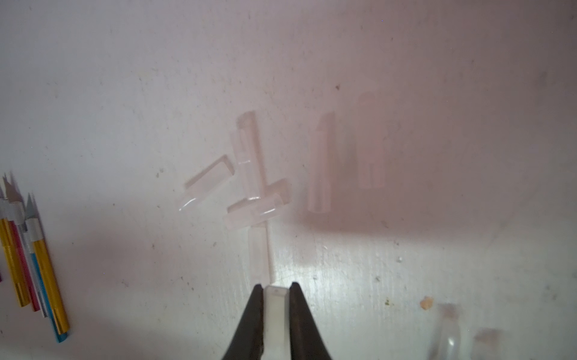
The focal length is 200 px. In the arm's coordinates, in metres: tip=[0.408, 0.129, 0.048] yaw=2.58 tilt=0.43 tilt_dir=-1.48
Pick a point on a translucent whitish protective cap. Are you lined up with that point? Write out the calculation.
Translucent whitish protective cap: pixel (219, 174)
Spot straight below the gripper: (295, 255)
Gap right in the image ≈ -0.053 m
Gap up in the image ≈ 0.048 m
Image right, in the arm's axes = (cos(yaw), sin(yaw)) = (cos(2.58), sin(2.58)) = (-0.846, 0.533)
Image up, in the arm's axes = (-sin(yaw), cos(yaw)) = (-0.533, -0.846)
Move = gap right * image right + gap up * image up = -0.053 * (-0.846, 0.533) + 0.048 * (-0.533, -0.846) = (0.019, -0.069) m
Target = tip + move = (0.408, 0.129) + (0.019, -0.069) = (0.427, 0.060) m
Distance to move = sqrt(0.019^2 + (-0.069)^2) = 0.072 m
Lined up (within 0.02 m)? 0.072 >= 0.02, so no
